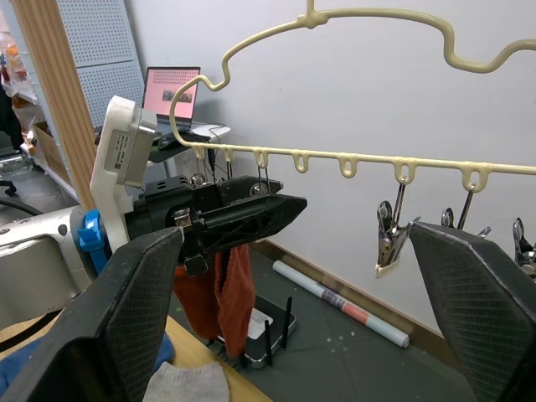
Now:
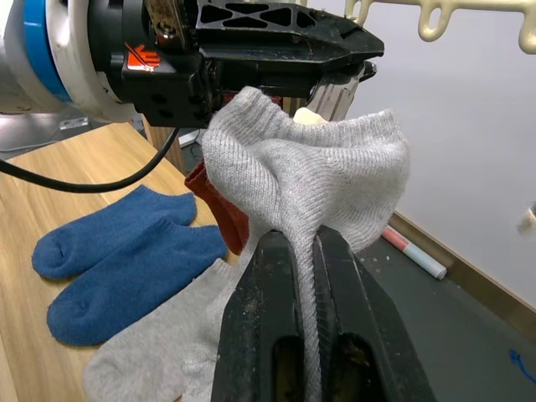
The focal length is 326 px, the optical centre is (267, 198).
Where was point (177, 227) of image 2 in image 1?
hidden
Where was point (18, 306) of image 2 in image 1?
out of view
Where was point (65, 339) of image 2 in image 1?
out of view
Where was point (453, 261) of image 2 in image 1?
[413, 327]
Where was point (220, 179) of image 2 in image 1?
moved
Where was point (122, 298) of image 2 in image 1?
out of view
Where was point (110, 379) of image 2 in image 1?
out of view
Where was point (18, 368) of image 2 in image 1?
out of view
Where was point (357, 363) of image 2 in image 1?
on the gripper
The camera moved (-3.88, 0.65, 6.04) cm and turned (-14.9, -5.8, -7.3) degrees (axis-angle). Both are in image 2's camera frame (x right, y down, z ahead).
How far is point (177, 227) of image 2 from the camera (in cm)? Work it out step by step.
Match in image 1: hidden, so can't triangulate
Depth ≈ 37.3 cm
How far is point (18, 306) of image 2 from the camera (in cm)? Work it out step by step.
Match in image 1: out of view, so can't triangulate
Depth ≈ 32.7 cm
